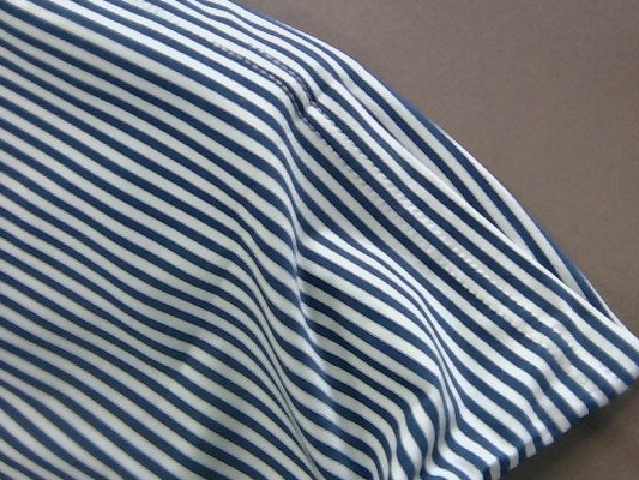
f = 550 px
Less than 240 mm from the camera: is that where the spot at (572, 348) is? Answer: yes
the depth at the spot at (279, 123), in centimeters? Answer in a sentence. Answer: Measured from the camera, the spot at (279, 123) is 17.4 cm away.
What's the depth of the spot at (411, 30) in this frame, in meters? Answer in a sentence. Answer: The spot at (411, 30) has a depth from the camera of 0.187 m.
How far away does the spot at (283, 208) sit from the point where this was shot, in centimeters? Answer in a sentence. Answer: Seen from the camera, the spot at (283, 208) lies at a depth of 17.2 cm.
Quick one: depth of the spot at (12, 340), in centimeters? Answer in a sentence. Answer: The spot at (12, 340) is at a depth of 18.9 cm.
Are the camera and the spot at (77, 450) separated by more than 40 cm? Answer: no
